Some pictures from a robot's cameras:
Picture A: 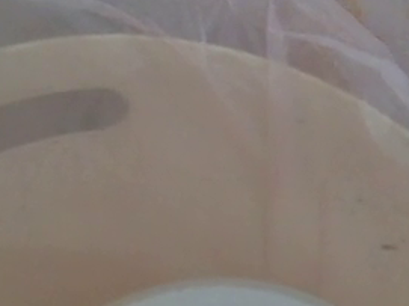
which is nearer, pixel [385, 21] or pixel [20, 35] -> pixel [20, 35]
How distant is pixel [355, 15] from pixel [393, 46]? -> 0.9 inches
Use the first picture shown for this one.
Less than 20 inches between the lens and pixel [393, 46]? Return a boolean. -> true
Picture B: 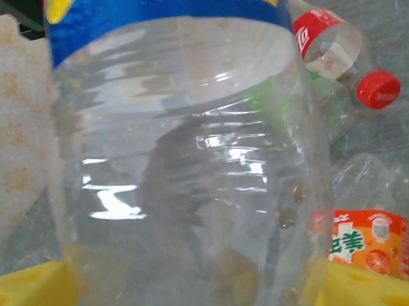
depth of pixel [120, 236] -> 2.6 inches
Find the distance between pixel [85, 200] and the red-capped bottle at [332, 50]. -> 11.5 inches
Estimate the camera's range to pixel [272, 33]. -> 2.8 inches
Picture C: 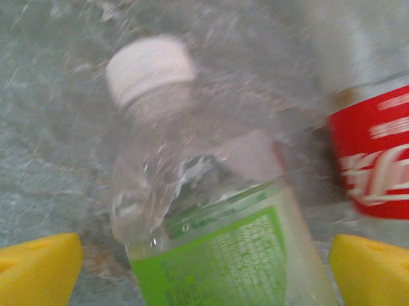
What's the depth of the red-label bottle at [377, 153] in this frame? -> 3.0 inches
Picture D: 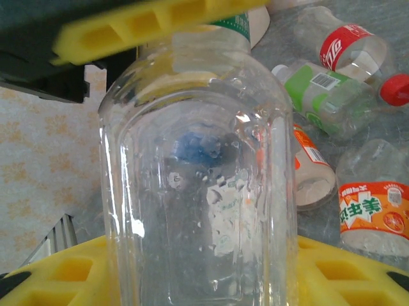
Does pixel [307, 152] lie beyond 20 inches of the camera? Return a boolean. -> false
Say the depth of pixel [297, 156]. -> 9.7 inches
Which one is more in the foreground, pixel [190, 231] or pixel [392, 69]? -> pixel [190, 231]
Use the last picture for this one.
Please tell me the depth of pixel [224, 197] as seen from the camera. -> 3.1 inches
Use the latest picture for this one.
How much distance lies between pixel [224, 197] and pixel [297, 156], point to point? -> 7.4 inches
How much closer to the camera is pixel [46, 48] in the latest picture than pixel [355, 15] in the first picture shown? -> 8.5 inches
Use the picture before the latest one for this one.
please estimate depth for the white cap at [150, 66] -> 3.2 inches
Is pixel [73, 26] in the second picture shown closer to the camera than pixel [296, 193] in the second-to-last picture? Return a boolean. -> true
